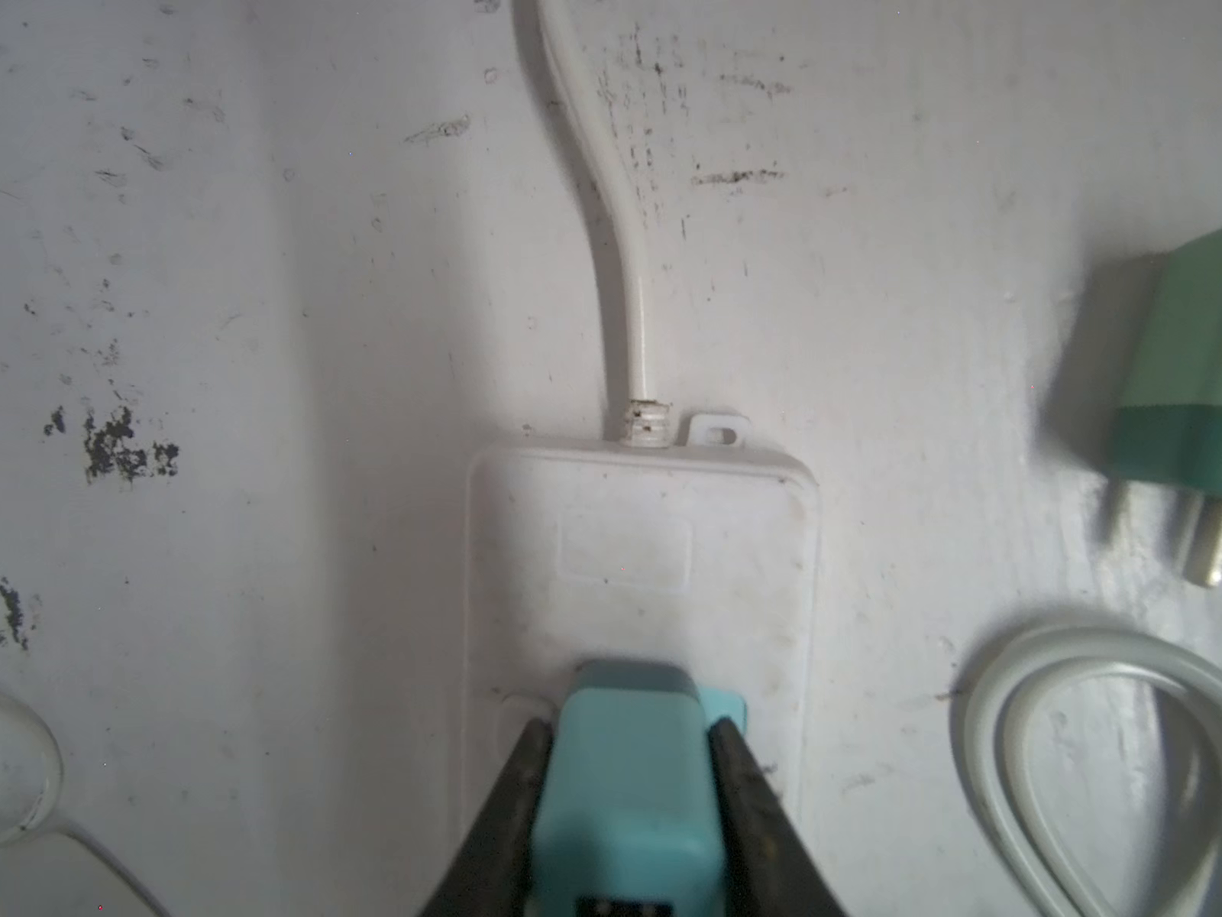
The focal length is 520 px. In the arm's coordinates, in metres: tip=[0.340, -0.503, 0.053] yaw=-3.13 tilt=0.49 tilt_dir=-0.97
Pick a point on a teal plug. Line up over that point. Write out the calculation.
Teal plug: at (632, 778)
Spot straight below the gripper: (623, 745)
Offset right in the picture ≈ 0.008 m
Offset up in the picture ≈ 0.009 m, ignoring height (the point only appears below the landing spot because of the viewpoint)
Picture right, in the arm's axes = (cos(yaw), sin(yaw)) = (cos(-3.13), sin(-3.13)) = (-1.000, -0.012)
Picture up, in the arm's axes = (-sin(yaw), cos(yaw)) = (0.012, -1.000)
Move = offset right · picture right + offset up · picture up = 0.008 · (-1.000, -0.012) + 0.009 · (0.012, -1.000) = (-0.008, -0.009) m
Goal = tip + move = (0.340, -0.503) + (-0.008, -0.009) = (0.332, -0.512) m
Length of the move = √((-0.008)² + (-0.009)²) = 0.012 m
Lined up before the move (within 0.02 m)? 0.012 < 0.02, so yes
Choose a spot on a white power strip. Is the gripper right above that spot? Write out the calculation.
White power strip: at (643, 555)
Spot straight below the gripper: (623, 745)
Offset right in the picture ≈ 0.000 m
Offset up in the picture ≈ 0.029 m
Picture right, in the arm's axes = (cos(yaw), sin(yaw)) = (cos(-3.13), sin(-3.13)) = (-1.000, -0.012)
Picture up, in the arm's axes = (-sin(yaw), cos(yaw)) = (0.012, -1.000)
Move = offset right · picture right + offset up · picture up = 0.000 · (-1.000, -0.012) + 0.029 · (0.012, -1.000) = (0.000, -0.029) m
Goal = tip + move = (0.340, -0.503) + (0.000, -0.029) = (0.340, -0.532) m
Length of the move = √(0.000² + (-0.029)²) = 0.029 m
Lined up (within 0.02 m)? 0.029 ≥ 0.02, so no
